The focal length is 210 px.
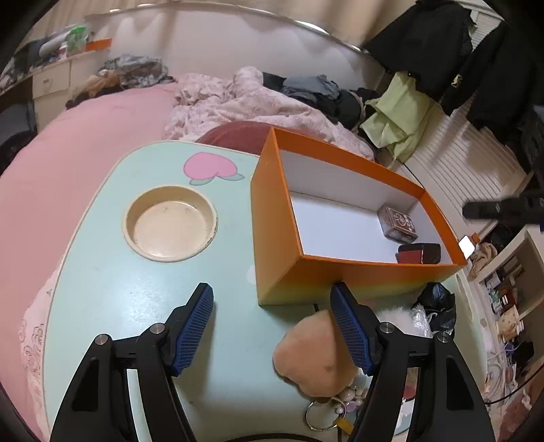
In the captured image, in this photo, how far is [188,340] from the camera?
0.075 meters

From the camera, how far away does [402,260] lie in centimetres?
21.1

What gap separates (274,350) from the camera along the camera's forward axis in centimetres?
12.1

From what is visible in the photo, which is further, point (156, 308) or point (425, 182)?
point (425, 182)

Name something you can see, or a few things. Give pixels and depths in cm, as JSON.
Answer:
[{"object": "brown card case", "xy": [397, 225], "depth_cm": 22.9}, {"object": "mint table", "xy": [112, 299], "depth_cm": 10.2}, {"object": "dark case", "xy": [420, 253], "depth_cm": 18.8}]

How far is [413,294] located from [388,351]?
0.168 m

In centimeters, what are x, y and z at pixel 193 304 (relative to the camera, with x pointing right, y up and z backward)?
(-3.7, -3.5, -9.1)

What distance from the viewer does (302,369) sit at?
0.098m

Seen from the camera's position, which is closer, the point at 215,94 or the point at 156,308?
the point at 156,308

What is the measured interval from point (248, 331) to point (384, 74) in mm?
1651

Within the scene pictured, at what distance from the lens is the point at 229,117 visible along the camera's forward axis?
52.6 centimetres

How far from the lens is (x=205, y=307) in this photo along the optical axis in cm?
10.3

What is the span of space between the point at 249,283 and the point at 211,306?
38mm

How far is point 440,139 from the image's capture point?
695 mm

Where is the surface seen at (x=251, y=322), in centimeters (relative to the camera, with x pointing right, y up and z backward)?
(-1.3, -6.0, -12.9)

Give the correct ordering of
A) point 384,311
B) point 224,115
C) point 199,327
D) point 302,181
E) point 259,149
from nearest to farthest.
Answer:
1. point 199,327
2. point 384,311
3. point 302,181
4. point 259,149
5. point 224,115

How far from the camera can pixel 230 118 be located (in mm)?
527

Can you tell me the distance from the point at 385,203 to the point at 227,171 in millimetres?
205
